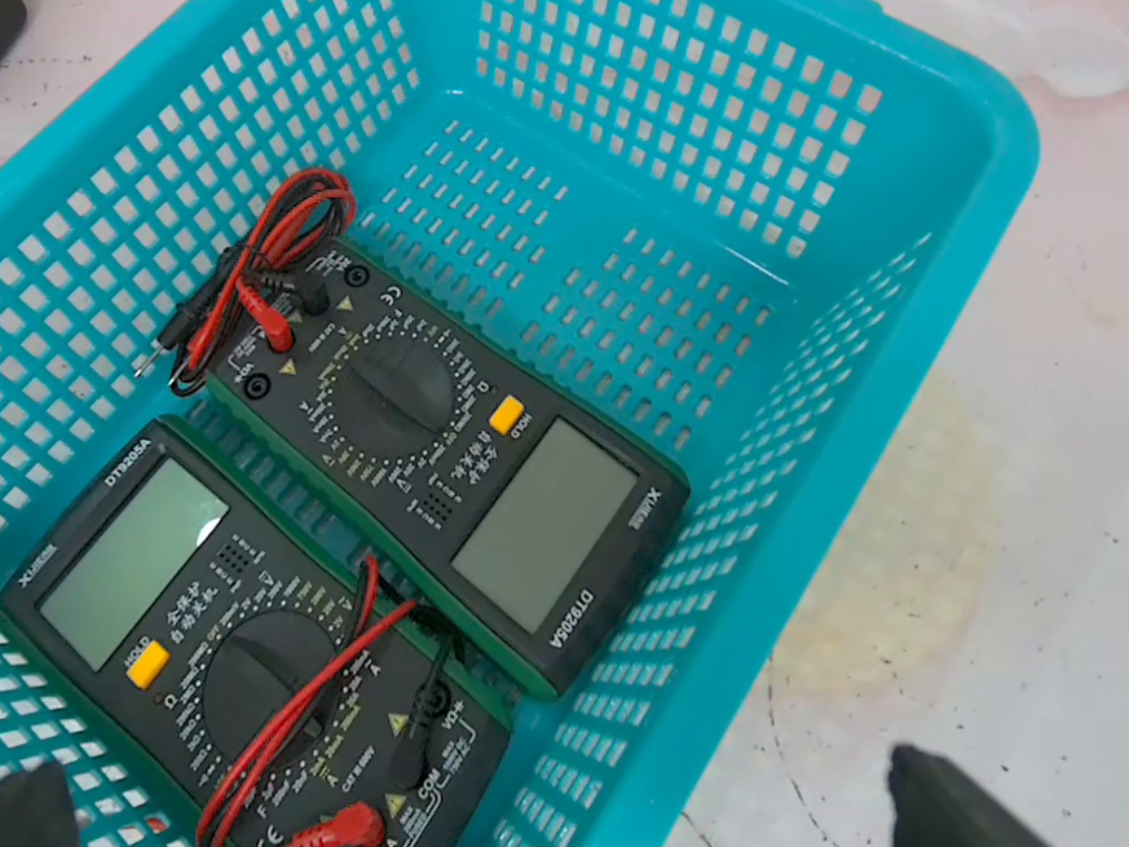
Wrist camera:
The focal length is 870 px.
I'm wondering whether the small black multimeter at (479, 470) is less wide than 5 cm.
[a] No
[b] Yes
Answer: a
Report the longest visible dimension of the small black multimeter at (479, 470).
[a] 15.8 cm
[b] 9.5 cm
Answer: a
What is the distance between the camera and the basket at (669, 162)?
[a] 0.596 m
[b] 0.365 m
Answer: b
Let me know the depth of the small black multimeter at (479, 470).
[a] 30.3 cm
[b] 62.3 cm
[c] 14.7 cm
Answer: a
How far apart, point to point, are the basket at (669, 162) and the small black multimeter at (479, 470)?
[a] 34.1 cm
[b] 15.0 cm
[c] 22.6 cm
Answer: b
